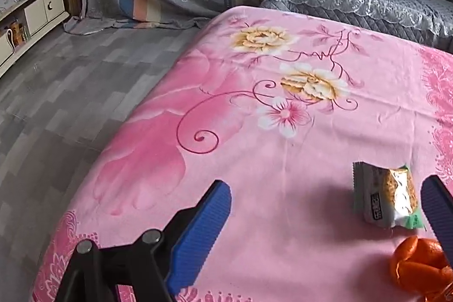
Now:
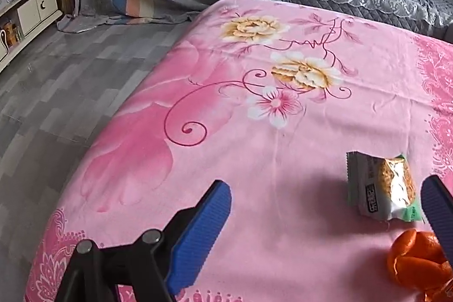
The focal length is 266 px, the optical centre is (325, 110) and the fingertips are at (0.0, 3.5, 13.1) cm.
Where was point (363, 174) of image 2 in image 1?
[369, 184]
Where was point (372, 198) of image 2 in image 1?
[376, 206]
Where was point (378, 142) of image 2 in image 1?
[382, 153]
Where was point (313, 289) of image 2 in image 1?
[319, 291]
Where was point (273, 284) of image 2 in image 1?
[281, 286]
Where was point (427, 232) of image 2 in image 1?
[428, 239]
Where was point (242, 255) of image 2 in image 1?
[252, 259]
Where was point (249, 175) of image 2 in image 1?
[259, 183]
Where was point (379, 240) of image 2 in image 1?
[383, 246]
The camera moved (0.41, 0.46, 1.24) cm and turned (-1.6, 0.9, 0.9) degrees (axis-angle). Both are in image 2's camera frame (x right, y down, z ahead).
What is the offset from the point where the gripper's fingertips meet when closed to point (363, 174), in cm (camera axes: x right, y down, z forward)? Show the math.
In image 1: (369, 184)
Lens distortion: small
Corrected for the turn = (369, 184) rotated by (1.6, -0.9, -0.9) degrees = (366, 175)
Shift in x = 366 - 363 = 3 px, too small to triangulate
Depth ≈ 22.7 cm
Right of the camera = (x - centre x) × depth / focal length = (363 - 325) × 22.7 / 266 = 3.2 cm
Down from the camera = (y - centre y) × depth / focal length = (174 - 110) × 22.7 / 266 = 5.5 cm
Offset = (right, down, depth) - fingertips = (3.2, 5.5, 22.7) - (0.0, 3.5, 13.1) = (3.2, 2.0, 9.6) cm
Would closing now pinch that exact spot? no
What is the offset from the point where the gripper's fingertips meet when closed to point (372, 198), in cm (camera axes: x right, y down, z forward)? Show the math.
In image 1: (376, 206)
Lens distortion: small
Corrected for the turn = (376, 206) rotated by (1.6, -0.9, -0.9) degrees = (373, 197)
Shift in x = 373 - 372 = 1 px, too small to triangulate
Depth ≈ 20.8 cm
Right of the camera ≈ 3.8 cm
Down from the camera ≈ 7.2 cm
Offset = (right, down, depth) - fingertips = (3.8, 7.2, 20.8) - (0.0, 3.5, 13.1) = (3.8, 3.7, 7.7) cm
Would closing now pinch that exact spot? no
